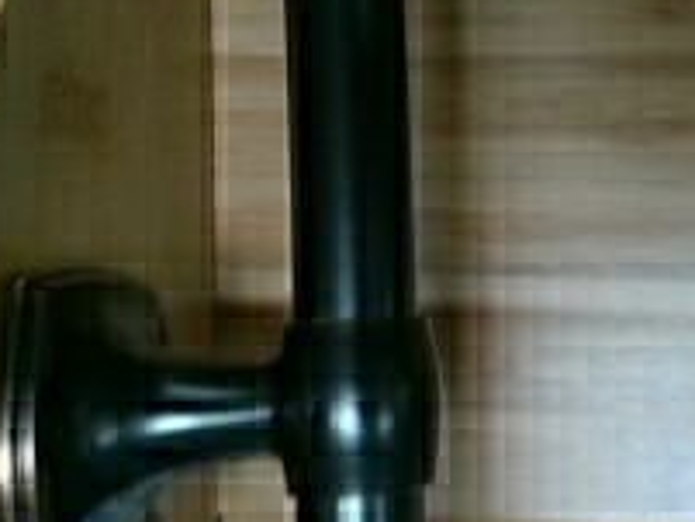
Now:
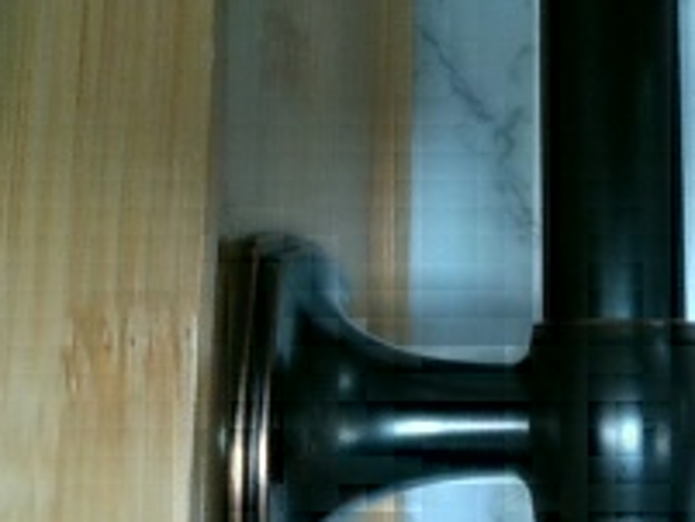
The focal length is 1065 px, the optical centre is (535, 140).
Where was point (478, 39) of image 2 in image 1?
out of view
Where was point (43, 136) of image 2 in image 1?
out of view
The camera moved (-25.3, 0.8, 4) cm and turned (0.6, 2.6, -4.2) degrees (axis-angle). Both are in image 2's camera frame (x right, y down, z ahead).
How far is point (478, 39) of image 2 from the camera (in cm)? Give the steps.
Match in image 1: out of view, so can't triangulate
Depth by eye ≈ 22.8 cm
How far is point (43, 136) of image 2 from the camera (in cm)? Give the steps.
Match in image 1: out of view, so can't triangulate
Depth by eye ≈ 11.2 cm
